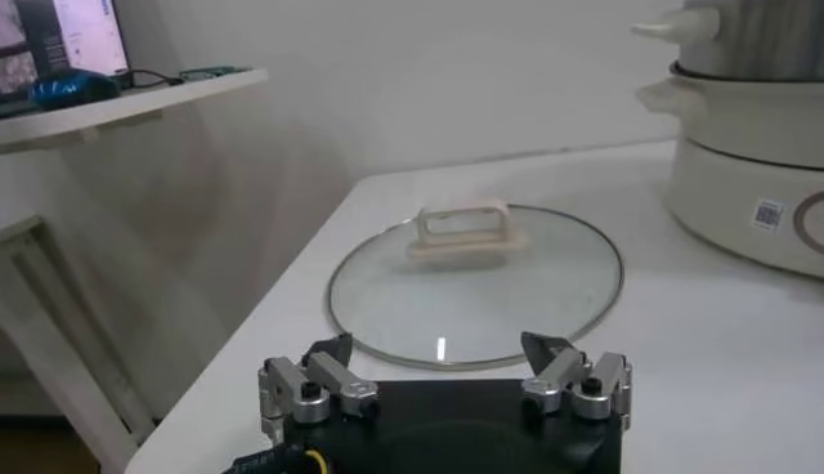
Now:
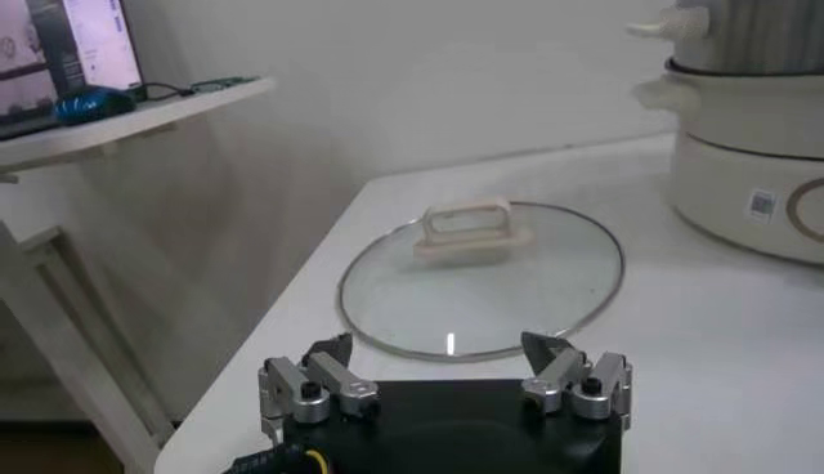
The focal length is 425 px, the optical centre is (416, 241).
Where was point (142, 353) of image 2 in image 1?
[123, 349]
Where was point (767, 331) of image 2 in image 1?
[772, 346]
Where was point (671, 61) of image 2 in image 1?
[676, 64]
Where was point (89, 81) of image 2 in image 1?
[73, 65]
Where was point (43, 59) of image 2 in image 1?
[24, 41]
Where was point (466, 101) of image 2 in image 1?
[463, 100]
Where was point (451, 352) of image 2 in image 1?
[442, 359]
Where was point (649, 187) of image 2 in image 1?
[648, 194]
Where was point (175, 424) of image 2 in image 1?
[156, 421]
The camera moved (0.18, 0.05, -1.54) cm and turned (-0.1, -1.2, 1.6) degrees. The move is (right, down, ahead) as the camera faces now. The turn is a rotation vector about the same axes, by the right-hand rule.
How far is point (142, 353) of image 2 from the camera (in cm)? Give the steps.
Same point in image 1: (123, 349)
Lens distortion: small
With the camera's turn undone = (123, 349) rotated by (0.1, 1.2, -1.6) degrees = (139, 355)
Parallax in x = 139 − 142 = -3 px, too small to triangulate
Depth ≈ 113.9 cm
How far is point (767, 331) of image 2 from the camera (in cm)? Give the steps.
Same point in image 1: (772, 346)
Lens distortion: small
With the camera's turn undone = (772, 346) rotated by (0.1, 1.2, -1.6) degrees = (790, 337)
Parallax in x = 790 − 767 = 23 px
Pixels from centre = 790 − 416 = 374 px
Depth = (focal length × move right − pixels from centre × move ahead) ÷ parallax = (425 × 0.18 − 374 × (-1.54)) ÷ 23 = (76.5 − (-575.96)) ÷ 23 = 652.46 ÷ 23 = 28.4 cm
